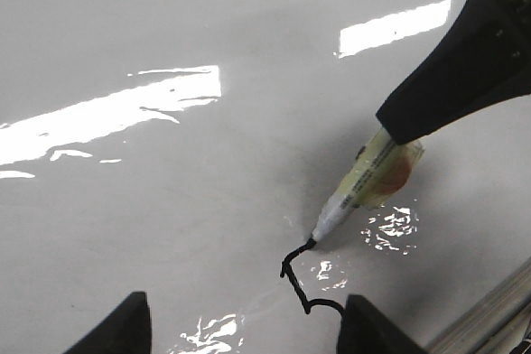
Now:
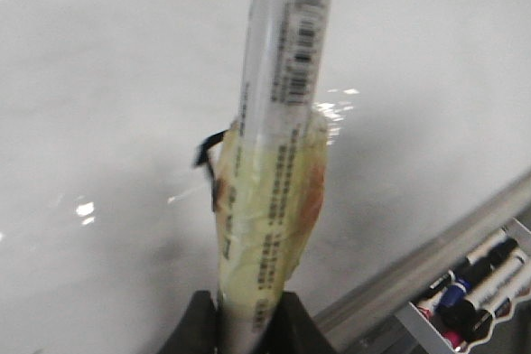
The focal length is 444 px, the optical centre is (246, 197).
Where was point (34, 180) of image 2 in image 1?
[186, 302]
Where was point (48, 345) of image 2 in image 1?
out of view
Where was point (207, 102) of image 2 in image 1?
[277, 235]
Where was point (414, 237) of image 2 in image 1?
[461, 307]
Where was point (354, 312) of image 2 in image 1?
out of view
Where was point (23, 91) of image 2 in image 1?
[173, 252]
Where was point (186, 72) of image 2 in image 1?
[261, 219]
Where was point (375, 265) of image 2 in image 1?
[432, 334]
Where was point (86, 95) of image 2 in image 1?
[206, 246]
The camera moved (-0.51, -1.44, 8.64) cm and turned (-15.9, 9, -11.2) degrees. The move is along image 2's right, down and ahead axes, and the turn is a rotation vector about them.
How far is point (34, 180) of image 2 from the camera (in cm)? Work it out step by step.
In image 1: (186, 302)
Lens distortion: small
Corrected for the turn = (186, 302) rotated by (15.9, -9, 11.2) degrees = (107, 158)
Parallax in x = 107 - 34 = 73 px
Pixels from centre = 107 - 246 = -139 px
Depth = (focal length × move right - pixels from centre × move ahead) / parallax = (444 × (-0.51) - (-139) × 8.64) / 73 = (-226.44 - (-1200.96)) / 73 = 974.52 / 73 = 13.3 cm
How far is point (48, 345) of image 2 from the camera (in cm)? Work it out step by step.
In image 1: out of view, so can't triangulate
Estimated depth ≈ 14.0 cm
